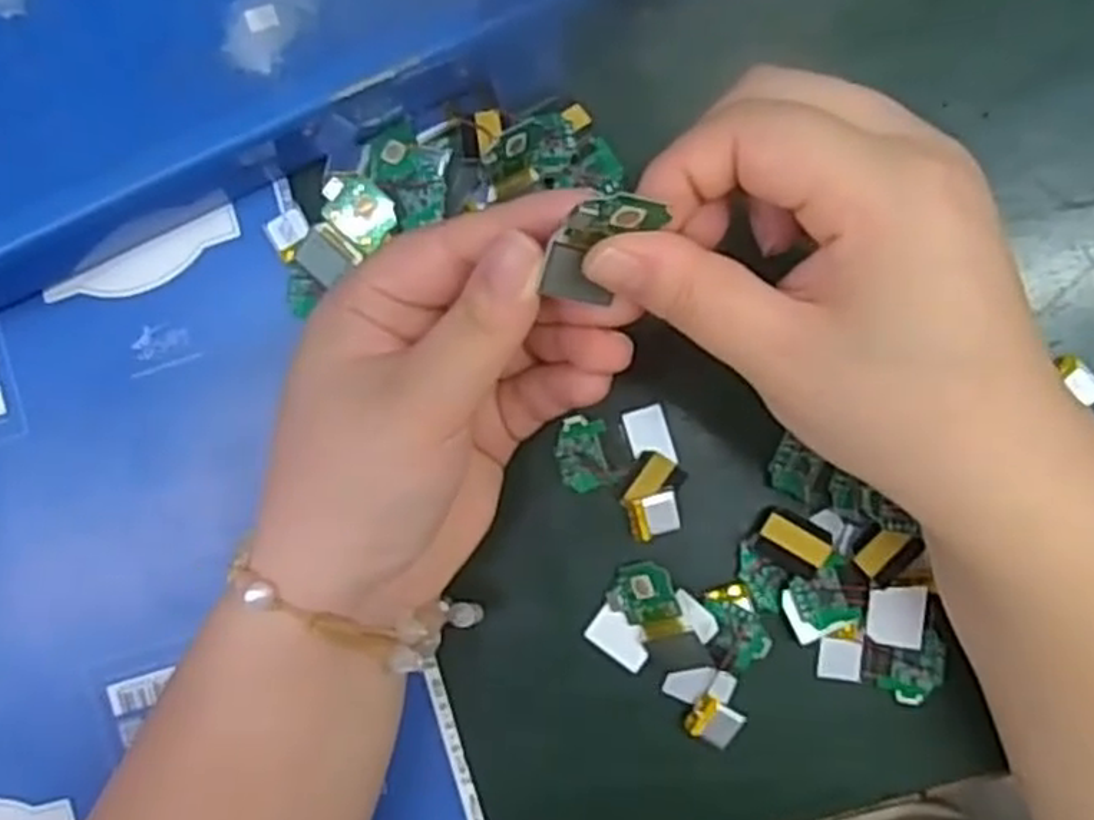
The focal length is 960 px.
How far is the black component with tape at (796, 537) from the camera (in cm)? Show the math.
Endpoints: (762, 520), (828, 561)
Physical span: about 2.6 cm
Apparent span = sqrt((828 - 762)^2 + (561 - 520)^2) = 78 px
Depth = focal length * physical span / apparent span = 960 * 2.6 / 78 = 32.0 cm
